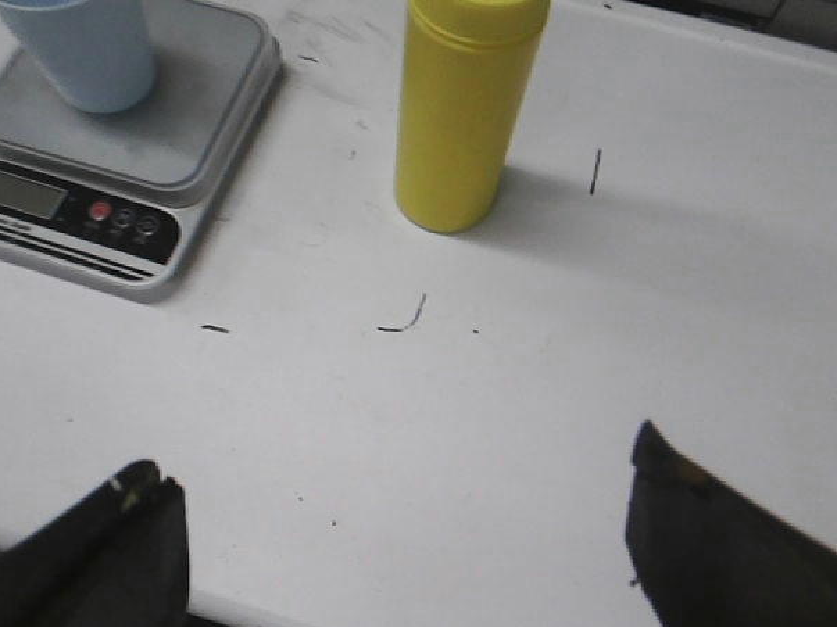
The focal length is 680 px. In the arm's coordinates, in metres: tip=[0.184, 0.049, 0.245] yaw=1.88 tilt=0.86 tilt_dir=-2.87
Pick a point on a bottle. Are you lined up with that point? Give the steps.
Bottle: at (464, 113)
Spot straight below the gripper: (389, 624)
Gap right in the image ~ 0.038 m
Gap up in the image ~ 0.214 m
Image right, in the arm's axes = (cos(yaw), sin(yaw)) = (cos(1.88), sin(1.88)) = (-0.304, 0.953)
Image up, in the arm's axes = (-sin(yaw), cos(yaw)) = (-0.953, -0.304)
Move = gap right * image right + gap up * image up = 0.038 * (-0.304, 0.953) + 0.214 * (-0.953, -0.304) = (-0.215, -0.029) m
Goal = tip + move = (0.184, 0.049) + (-0.215, -0.029) = (-0.031, 0.020) m
Distance to move = sqrt((-0.215)**2 + (-0.029)**2) = 0.217 m
Lined up (within 0.02 m)? 0.217 >= 0.02, so no
